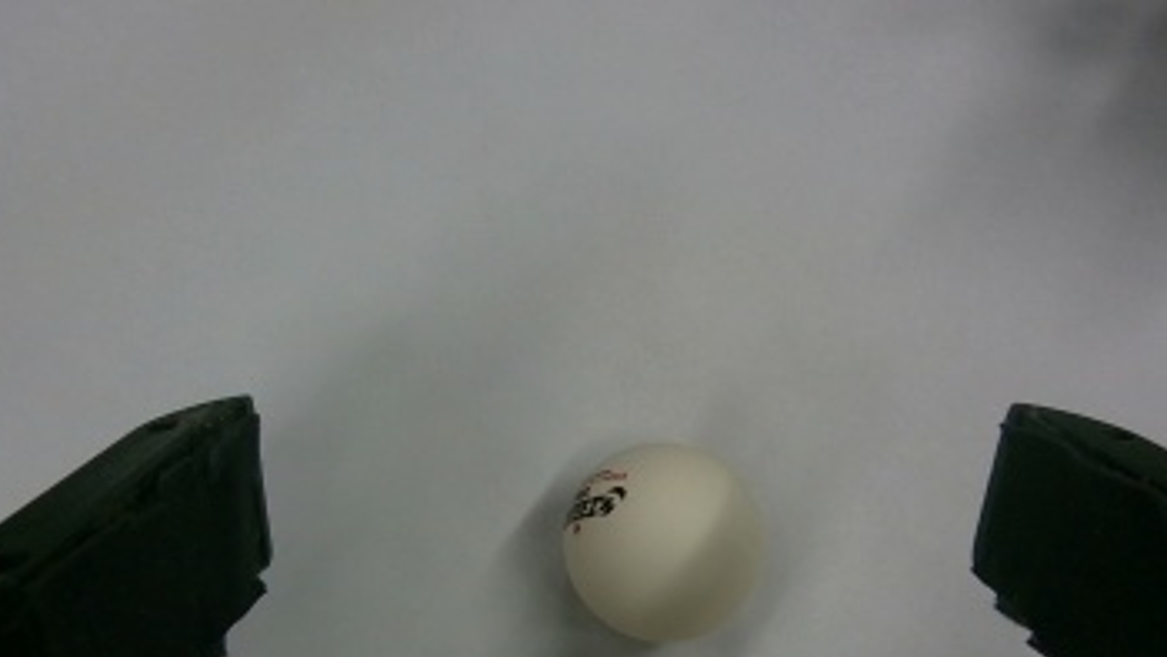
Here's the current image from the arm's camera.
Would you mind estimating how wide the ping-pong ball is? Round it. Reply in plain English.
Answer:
The width across the ping-pong ball works out to 0.04m.
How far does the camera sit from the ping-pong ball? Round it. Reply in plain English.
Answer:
In camera coordinates, the ping-pong ball has a depth of 0.13m.
